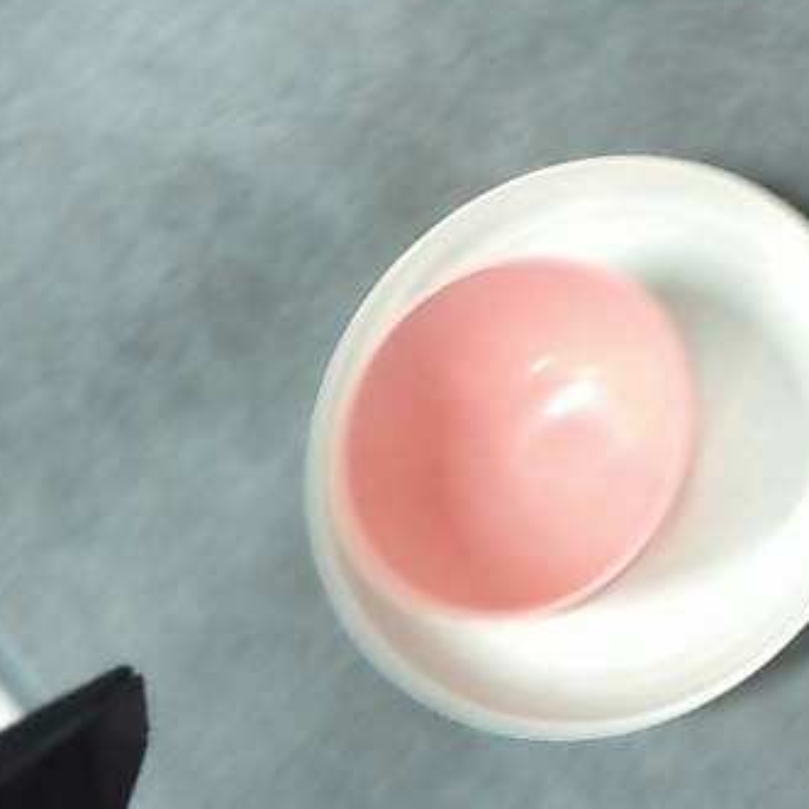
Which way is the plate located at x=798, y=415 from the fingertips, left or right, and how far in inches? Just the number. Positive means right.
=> 3.1
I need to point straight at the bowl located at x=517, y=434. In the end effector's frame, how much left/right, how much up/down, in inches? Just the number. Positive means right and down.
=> (-0.4, 2.7)
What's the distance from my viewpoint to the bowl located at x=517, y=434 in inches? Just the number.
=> 15.2
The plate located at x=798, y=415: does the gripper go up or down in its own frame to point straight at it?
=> down
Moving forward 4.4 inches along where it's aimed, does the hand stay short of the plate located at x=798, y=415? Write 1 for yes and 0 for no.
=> 1
